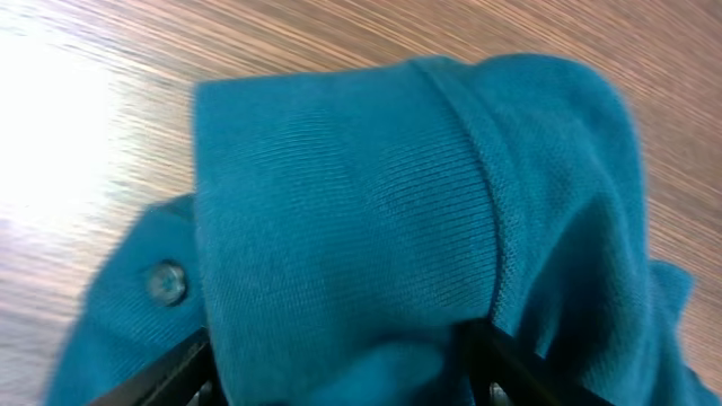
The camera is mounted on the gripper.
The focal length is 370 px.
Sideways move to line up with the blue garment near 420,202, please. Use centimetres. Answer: 1.5 cm right
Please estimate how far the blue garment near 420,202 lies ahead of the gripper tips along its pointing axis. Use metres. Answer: 0.008 m
